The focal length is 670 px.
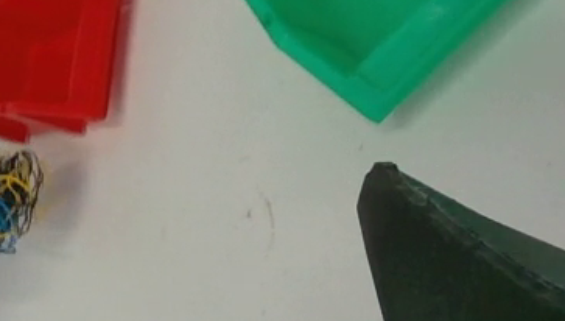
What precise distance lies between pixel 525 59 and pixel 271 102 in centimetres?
15.6

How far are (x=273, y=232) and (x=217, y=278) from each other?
51 millimetres

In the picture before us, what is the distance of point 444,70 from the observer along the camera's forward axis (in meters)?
0.369

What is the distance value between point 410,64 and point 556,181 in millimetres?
83

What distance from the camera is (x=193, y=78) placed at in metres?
0.487

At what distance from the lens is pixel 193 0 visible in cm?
50.5

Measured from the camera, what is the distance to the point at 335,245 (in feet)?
1.275

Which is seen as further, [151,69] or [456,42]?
[151,69]

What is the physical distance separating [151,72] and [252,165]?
139mm

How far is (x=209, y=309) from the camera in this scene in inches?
17.10

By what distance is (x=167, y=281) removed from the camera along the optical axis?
18.15 inches

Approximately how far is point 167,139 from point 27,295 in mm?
199

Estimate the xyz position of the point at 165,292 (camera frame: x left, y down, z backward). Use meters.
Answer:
(0.081, 0.089, -0.460)

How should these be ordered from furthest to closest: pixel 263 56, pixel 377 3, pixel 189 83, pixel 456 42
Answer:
pixel 189 83 → pixel 263 56 → pixel 377 3 → pixel 456 42

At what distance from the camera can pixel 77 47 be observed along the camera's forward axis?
51.1 centimetres

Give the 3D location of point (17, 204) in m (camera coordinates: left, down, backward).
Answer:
(0.197, 0.034, -0.482)

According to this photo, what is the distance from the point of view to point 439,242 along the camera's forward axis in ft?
0.371

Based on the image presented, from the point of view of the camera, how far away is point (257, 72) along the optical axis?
0.451 metres

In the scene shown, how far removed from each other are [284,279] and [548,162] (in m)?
0.157

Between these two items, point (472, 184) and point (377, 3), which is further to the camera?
point (377, 3)

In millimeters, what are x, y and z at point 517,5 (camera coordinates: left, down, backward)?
(-115, -78, -351)

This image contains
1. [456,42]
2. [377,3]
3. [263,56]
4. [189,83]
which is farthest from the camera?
[189,83]
